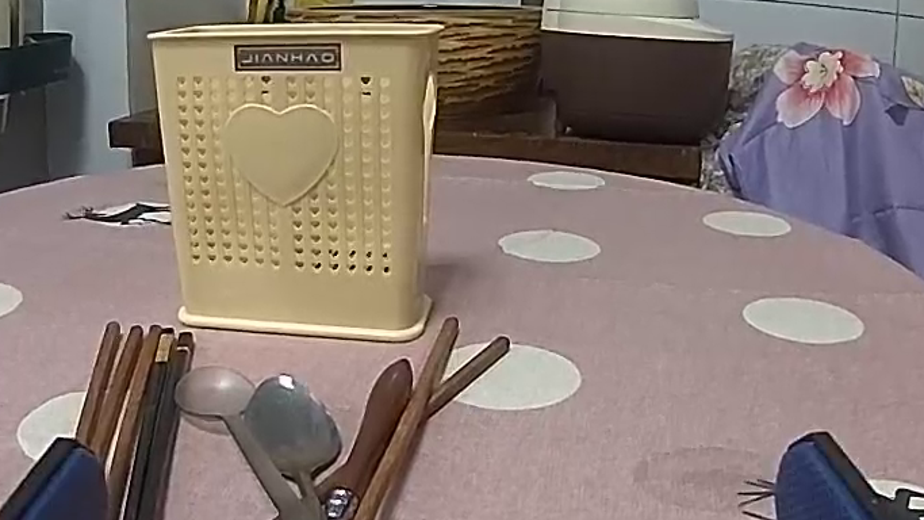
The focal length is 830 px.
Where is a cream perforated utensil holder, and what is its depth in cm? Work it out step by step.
Position in the image: (298, 134)
Edges: (167, 178), (427, 182)
Span in the image = √((427 - 167)² + (182 - 178)²) = 260 px
Actual span ≈ 13.3 cm
Depth = focal length × actual span / span in the image = 830 × 13.3 / 260 = 42.5 cm
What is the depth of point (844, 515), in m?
0.088
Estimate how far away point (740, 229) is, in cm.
61.7
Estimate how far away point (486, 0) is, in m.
1.411
